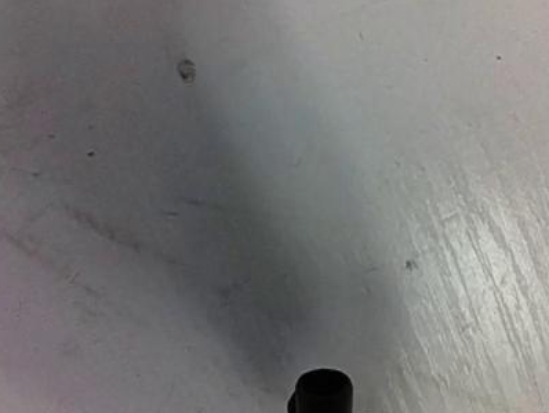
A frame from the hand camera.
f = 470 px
1. Give me the depth of point (271, 336).
A) 8.3 inches
B) 4.1 inches
C) 2.0 inches
B
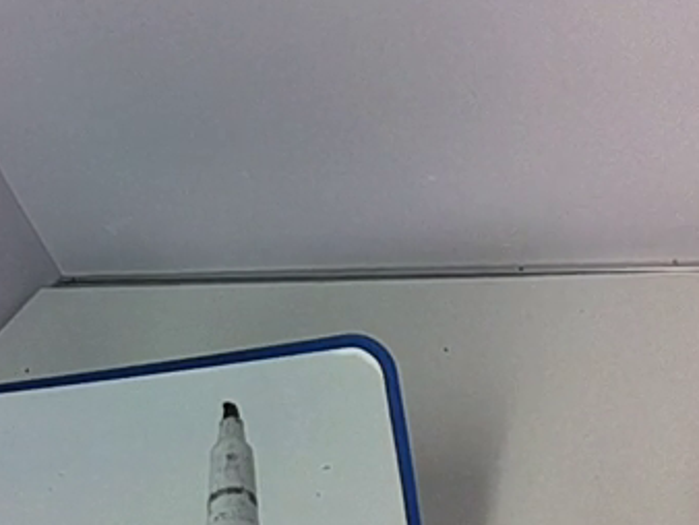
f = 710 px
2. Give me the depth of point (464, 321).
A) 36.9 inches
B) 25.0 inches
B
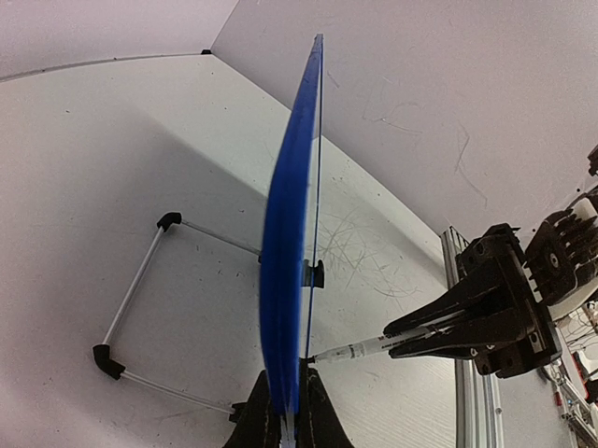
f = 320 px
3. Give me the depth of point (62, 333).
A) 6.4 inches
B) 26.2 inches
C) 13.0 inches
D) 53.2 inches
A
